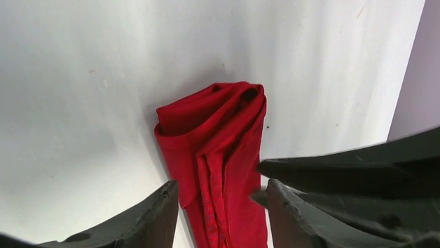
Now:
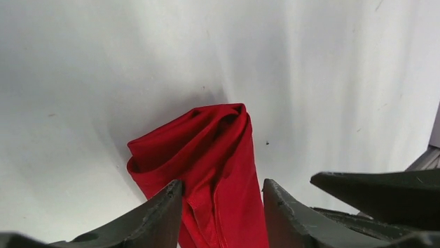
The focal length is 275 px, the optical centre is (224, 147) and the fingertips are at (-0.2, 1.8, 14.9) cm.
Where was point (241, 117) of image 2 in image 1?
[258, 98]
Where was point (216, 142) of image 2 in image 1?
[234, 119]
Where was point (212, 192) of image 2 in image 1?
[224, 167]
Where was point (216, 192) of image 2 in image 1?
[226, 168]
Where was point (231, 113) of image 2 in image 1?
[251, 90]
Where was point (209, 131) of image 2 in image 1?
[228, 105]
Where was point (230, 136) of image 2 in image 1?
[247, 115]
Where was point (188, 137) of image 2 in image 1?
[210, 110]
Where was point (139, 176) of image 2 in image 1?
[163, 140]
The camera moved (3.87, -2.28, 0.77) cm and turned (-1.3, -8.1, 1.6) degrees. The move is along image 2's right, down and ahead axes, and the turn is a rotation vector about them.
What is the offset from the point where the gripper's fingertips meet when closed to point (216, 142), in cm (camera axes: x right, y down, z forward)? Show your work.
In image 1: (234, 119)
Lens distortion: small
With the camera's turn undone = (234, 119) rotated by (1.3, 8.1, -1.6) degrees = (273, 111)
Parallax in x = 273 - 216 = 57 px
Pixels from centre = 273 - 224 = 49 px
Depth = (focal length * move right - pixels from centre * move ahead) / parallax = (275 * 3.87 - 49 * 0.77) / 57 = (1064.25 - 37.73) / 57 = 1026.52 / 57 = 18.0 cm
Right of the camera = (x - centre x) * depth / focal length = (216 - 224) * 18.0 / 275 = -0.5 cm
Down from the camera = (y - centre y) * depth / focal length = (142 - 147) * 18.0 / 275 = -0.3 cm
Offset = (right, down, depth) - fingertips = (-0.5, -0.3, 18.0) - (-0.2, 1.8, 14.9) = (-0.3, -2.1, 3.1) cm
Between the fingers? no
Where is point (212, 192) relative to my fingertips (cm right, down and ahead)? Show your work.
In image 1: (224, 167)
Lens distortion: small
With the camera's turn undone = (224, 167) rotated by (1.3, 8.1, -1.6) degrees = (264, 160)
Parallax in x = 264 - 212 = 52 px
Pixels from centre = 264 - 224 = 40 px
Depth = (focal length * move right - pixels from centre * move ahead) / parallax = (275 * 3.87 - 40 * 0.77) / 52 = (1064.25 - 30.8) / 52 = 1033.45 / 52 = 19.9 cm
Right of the camera = (x - centre x) * depth / focal length = (212 - 224) * 19.9 / 275 = -0.9 cm
Down from the camera = (y - centre y) * depth / focal length = (192 - 147) * 19.9 / 275 = 3.3 cm
Offset = (right, down, depth) - fingertips = (-0.9, 3.3, 19.9) - (-0.2, 1.8, 14.9) = (-0.7, 1.5, 5.0) cm
Between the fingers? no
